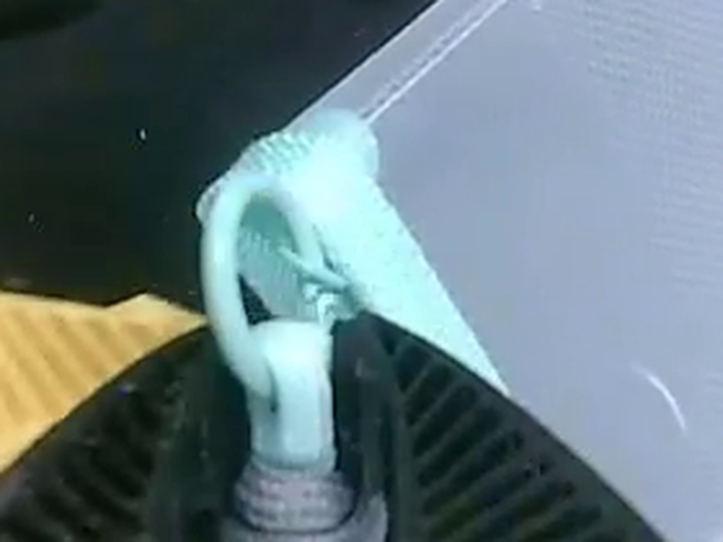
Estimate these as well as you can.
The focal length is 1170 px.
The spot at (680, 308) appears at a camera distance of 22.1 centimeters.
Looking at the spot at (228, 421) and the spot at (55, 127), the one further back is the spot at (55, 127).
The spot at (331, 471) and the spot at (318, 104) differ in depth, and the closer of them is the spot at (331, 471).
